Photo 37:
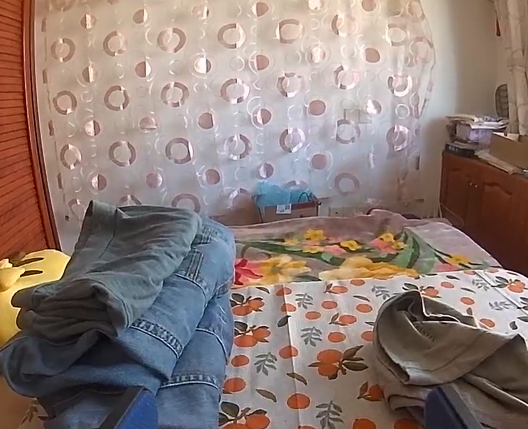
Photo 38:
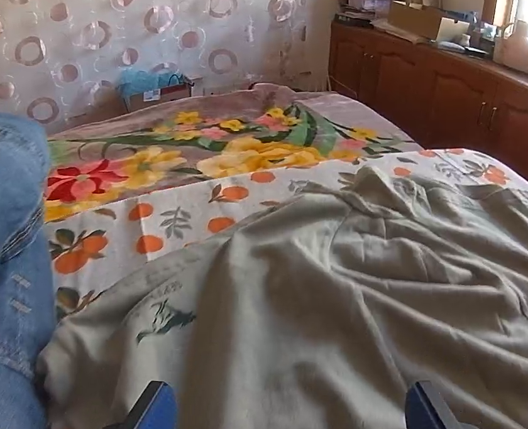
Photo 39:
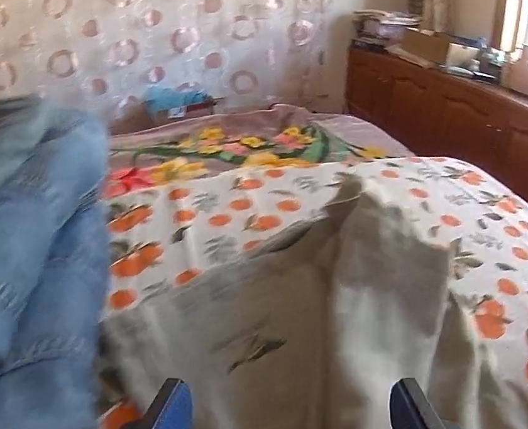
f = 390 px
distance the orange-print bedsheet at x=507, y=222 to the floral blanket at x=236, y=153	0.871 m
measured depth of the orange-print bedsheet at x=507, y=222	0.366 m
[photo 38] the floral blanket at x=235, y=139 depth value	1.038 m
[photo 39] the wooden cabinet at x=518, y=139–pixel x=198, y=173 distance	1.181 m
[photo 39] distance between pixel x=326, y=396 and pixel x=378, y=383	0.026 m
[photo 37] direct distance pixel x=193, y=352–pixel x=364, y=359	0.175 m
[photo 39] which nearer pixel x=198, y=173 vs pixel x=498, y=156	pixel x=198, y=173
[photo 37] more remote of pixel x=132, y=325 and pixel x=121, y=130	pixel x=121, y=130
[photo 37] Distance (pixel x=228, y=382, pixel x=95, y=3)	2.235 m
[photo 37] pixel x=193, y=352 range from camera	0.320 m
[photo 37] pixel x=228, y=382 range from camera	0.347 m
